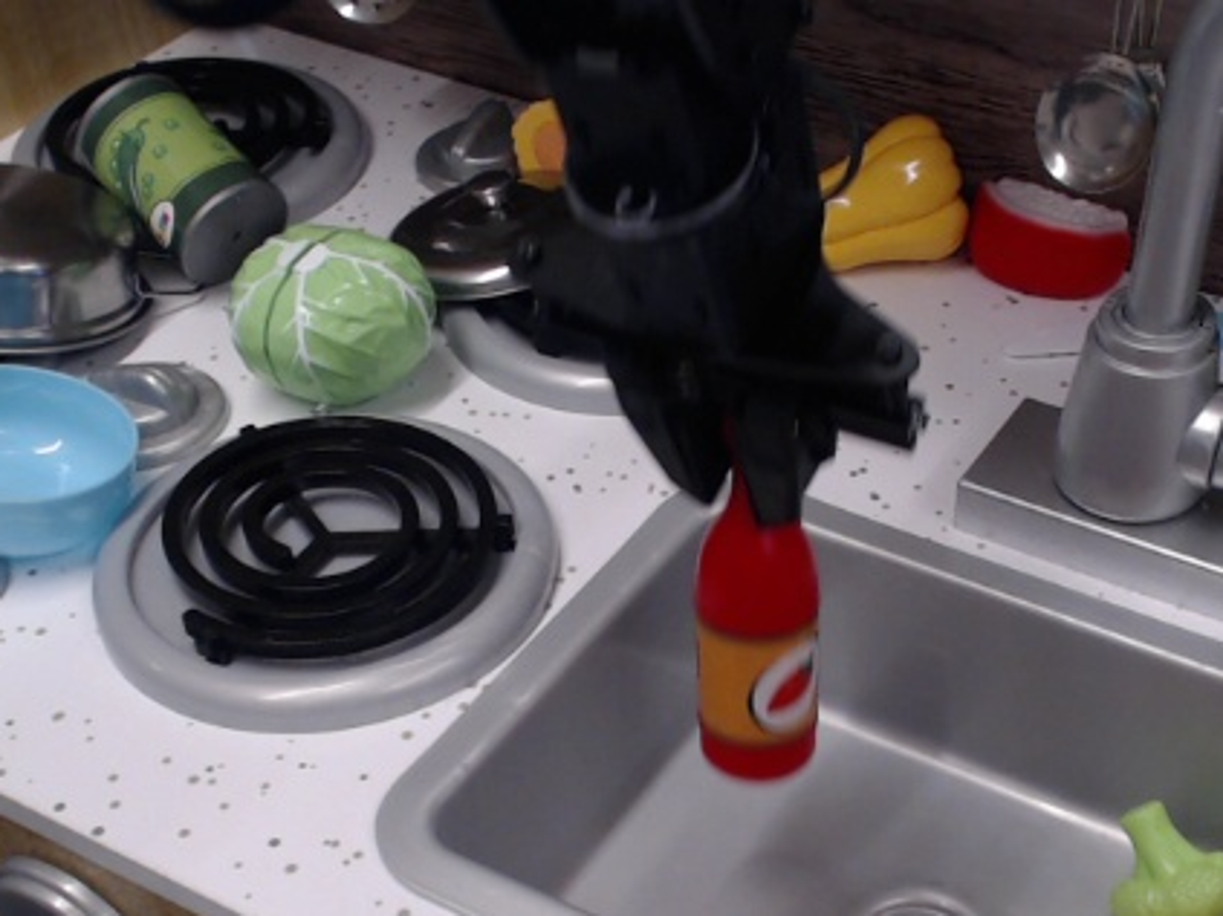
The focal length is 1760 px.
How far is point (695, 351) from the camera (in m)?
0.39
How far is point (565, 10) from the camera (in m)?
0.30
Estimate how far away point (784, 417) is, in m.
0.40
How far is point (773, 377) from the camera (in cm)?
39.8
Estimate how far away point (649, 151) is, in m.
0.34
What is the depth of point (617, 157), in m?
0.34
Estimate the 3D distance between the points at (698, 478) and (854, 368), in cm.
7.9
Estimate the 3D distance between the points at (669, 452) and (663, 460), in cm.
0.6
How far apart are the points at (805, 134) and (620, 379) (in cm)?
7.2
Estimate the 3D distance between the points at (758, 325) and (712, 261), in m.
0.03
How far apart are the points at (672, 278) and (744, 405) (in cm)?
4.1
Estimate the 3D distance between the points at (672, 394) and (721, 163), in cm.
7.6
